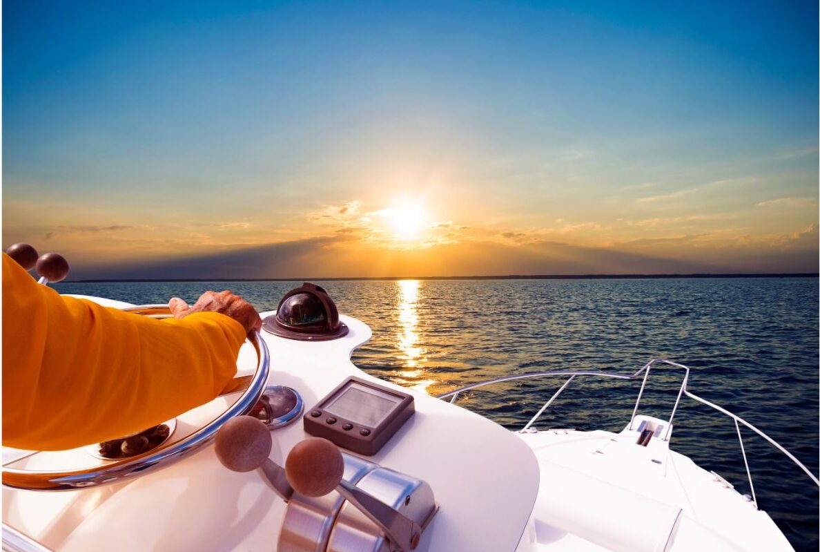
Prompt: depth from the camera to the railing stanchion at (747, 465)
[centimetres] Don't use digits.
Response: two hundred ninety-five centimetres

